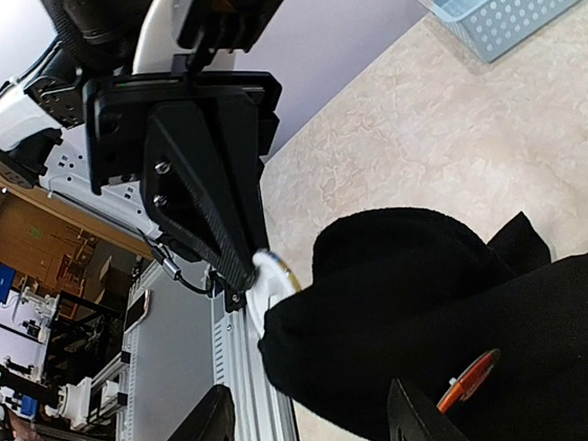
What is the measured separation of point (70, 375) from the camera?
2839 mm

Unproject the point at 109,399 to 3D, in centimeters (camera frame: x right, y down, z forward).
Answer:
(-45.5, 44.1, 72.4)

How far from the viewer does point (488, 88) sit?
1.158 feet

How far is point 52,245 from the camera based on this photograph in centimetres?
439.2

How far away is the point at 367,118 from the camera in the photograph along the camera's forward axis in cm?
50.1

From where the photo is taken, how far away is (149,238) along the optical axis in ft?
1.536

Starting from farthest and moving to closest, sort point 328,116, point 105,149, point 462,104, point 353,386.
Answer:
point 328,116 > point 462,104 > point 105,149 > point 353,386

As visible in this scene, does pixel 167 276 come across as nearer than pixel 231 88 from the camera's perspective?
No

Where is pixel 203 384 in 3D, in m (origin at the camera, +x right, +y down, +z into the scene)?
(-0.141, 0.256, 0.505)

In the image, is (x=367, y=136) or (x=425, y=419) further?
(x=367, y=136)

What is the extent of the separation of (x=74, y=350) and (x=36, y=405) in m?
0.886

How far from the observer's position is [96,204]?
17.03 inches

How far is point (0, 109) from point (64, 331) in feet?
11.653

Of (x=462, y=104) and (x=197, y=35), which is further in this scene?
(x=462, y=104)

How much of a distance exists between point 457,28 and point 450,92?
3.28 inches

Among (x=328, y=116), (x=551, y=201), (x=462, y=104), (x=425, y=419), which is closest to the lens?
(x=425, y=419)

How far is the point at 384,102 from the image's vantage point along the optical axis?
1.603 ft

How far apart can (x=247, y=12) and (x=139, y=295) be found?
0.907 metres

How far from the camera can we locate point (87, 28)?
0.157 meters

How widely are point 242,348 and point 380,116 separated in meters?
0.378

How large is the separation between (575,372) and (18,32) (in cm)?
82.8

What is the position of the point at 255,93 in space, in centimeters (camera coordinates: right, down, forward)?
(-2.1, -6.7, 17.9)

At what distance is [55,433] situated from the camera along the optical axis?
211.6 cm
